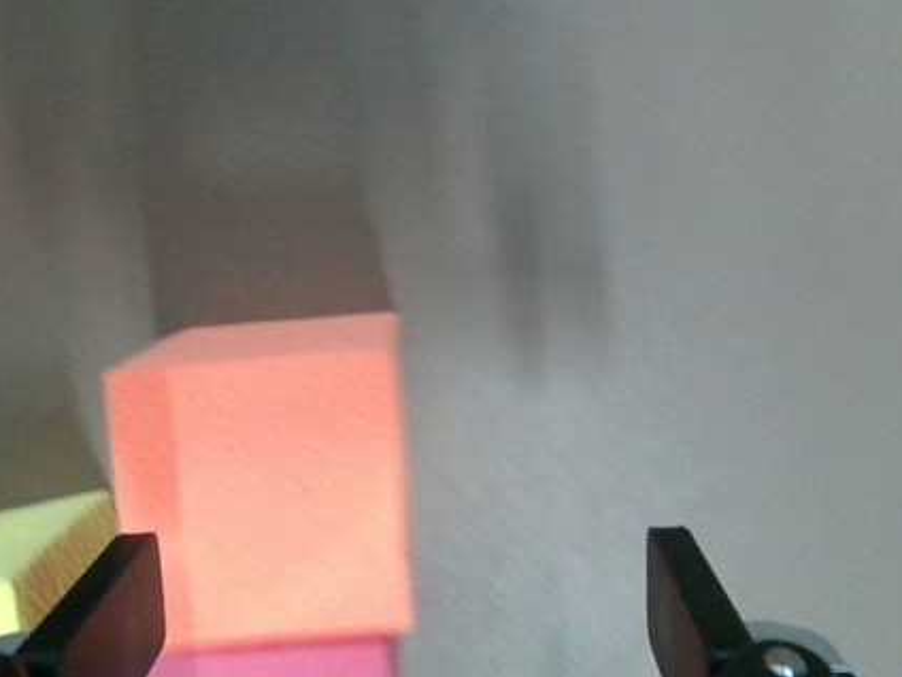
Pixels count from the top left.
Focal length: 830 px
Question: aim check on the orange block near x=275, y=471, tolerance 0.05 m
(Y/N)
Answer: Y

Question: Camera distance of the orange block near x=275, y=471? No need to be exact.
Answer: The distance between the lens and the orange block near x=275, y=471 is 0.16 m.

